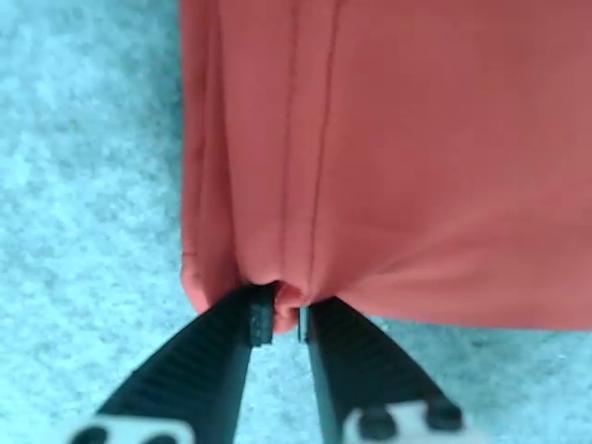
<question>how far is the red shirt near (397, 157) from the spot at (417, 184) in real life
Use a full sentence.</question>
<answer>As the crow flies, the spot at (417, 184) to the red shirt near (397, 157) is 9 mm.</answer>
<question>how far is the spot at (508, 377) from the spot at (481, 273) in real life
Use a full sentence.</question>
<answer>As the crow flies, the spot at (481, 273) to the spot at (508, 377) is 84 mm.</answer>
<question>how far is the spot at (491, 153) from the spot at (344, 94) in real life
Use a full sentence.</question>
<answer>As the crow flies, the spot at (344, 94) to the spot at (491, 153) is 37 mm.</answer>
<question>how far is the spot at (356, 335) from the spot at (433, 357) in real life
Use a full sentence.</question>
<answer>As the crow flies, the spot at (433, 357) to the spot at (356, 335) is 71 mm.</answer>
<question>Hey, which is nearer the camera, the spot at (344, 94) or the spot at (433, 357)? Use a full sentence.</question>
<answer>The nearer to the camera, of the spot at (344, 94) and the spot at (433, 357), is the spot at (344, 94).</answer>
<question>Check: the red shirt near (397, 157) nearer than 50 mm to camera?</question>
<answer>No</answer>
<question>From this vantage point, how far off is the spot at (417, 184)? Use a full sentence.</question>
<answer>In camera coordinates, the spot at (417, 184) has a depth of 99 mm.</answer>
